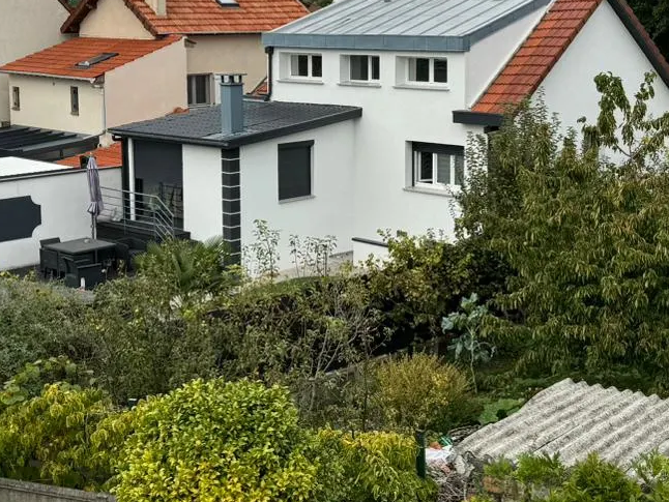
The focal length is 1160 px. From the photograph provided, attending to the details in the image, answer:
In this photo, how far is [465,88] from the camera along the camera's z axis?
76.7 ft

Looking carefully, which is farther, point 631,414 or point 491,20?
point 491,20

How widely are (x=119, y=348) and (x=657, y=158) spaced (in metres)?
8.59

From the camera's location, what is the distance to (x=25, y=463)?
9453mm

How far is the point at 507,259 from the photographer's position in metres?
14.2

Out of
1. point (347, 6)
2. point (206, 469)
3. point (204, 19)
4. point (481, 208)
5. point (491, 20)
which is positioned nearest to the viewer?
point (206, 469)

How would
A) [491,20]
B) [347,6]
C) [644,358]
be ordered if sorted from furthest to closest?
[347,6]
[491,20]
[644,358]

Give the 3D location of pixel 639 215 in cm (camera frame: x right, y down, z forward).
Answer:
(324, -38, 1231)

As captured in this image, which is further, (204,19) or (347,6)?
(204,19)

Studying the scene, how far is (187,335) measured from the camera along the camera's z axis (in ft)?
37.2

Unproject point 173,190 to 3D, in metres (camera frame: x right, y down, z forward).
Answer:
(-3.37, -1.28, 24.50)

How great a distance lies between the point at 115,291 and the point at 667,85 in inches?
728

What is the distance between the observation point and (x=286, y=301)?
14.3m

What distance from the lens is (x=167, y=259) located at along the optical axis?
619 inches

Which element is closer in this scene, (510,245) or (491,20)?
(510,245)

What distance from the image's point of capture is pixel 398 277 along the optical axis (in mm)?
16307

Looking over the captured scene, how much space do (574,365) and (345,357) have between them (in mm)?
2562

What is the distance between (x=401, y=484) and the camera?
8.34 metres

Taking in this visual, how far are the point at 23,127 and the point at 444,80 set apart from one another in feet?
51.9

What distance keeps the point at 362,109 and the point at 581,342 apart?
13.1 m

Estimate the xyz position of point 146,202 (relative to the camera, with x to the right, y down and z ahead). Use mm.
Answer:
(-4033, -1067, 25111)

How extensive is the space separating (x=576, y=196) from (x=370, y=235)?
40.4 feet

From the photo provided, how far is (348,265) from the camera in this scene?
16.7 metres
